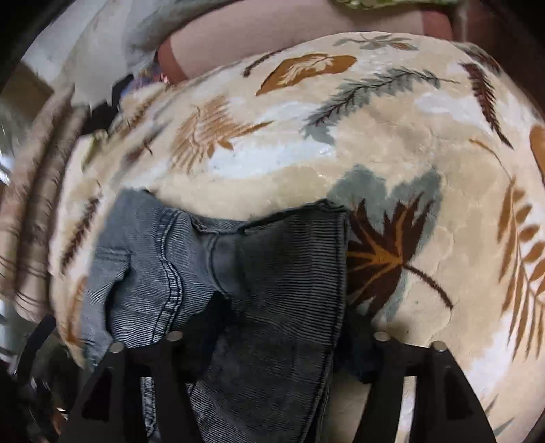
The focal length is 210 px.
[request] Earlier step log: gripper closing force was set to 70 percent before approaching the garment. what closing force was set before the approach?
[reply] It was set to 70 percent.
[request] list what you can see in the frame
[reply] A dark garment with visible stitching, a leaf-print fabric under it, black gripper fingers, and some other blurry fabric items at the edges.
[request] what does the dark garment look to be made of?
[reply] denim or similar woven fabric
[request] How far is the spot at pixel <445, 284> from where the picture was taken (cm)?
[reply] 9.0
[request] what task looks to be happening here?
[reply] The gripper seems to be handling a dark garment, maybe folding or picking it up, on a leaf-print fabric.
